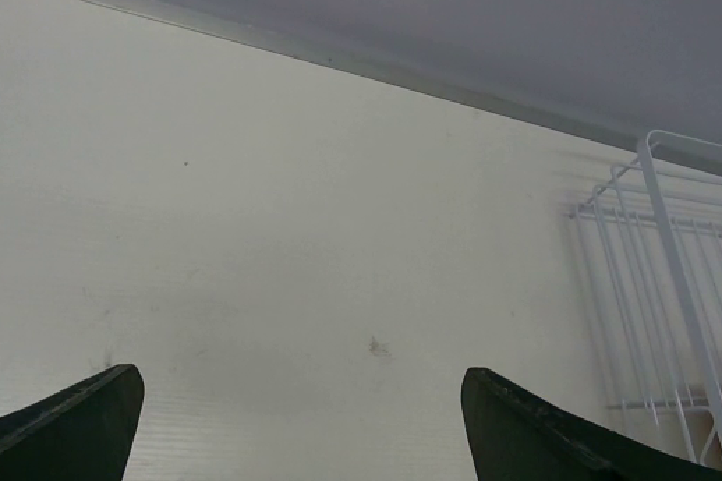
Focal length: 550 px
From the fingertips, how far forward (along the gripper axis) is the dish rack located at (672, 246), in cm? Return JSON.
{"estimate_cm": 22.3}
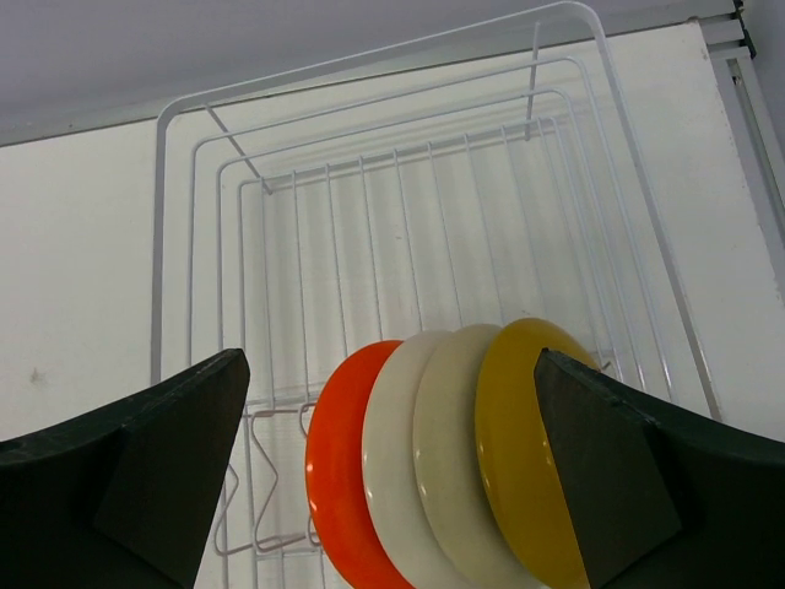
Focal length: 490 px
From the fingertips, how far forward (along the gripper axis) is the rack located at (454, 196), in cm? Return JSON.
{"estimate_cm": 24.7}
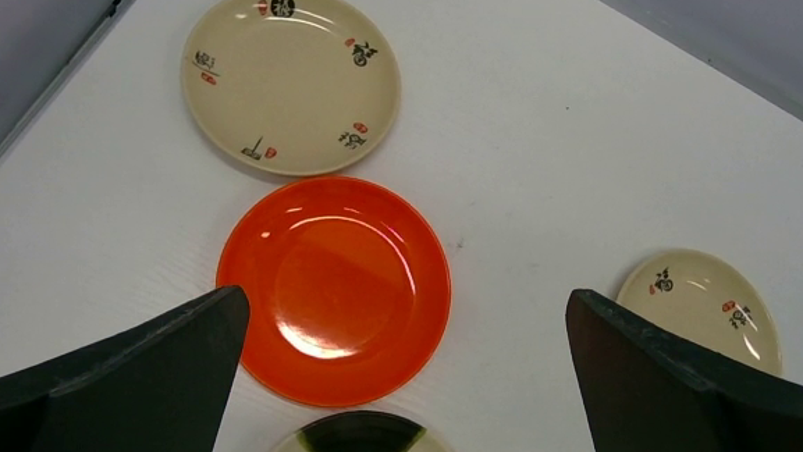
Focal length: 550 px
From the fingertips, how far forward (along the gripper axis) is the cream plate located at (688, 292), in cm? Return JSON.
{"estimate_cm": 16.1}
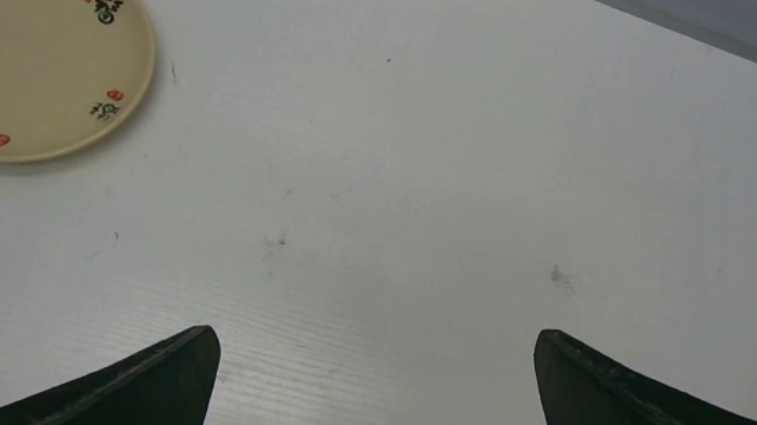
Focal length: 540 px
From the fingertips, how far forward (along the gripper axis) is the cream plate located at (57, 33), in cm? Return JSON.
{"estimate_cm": 24.5}
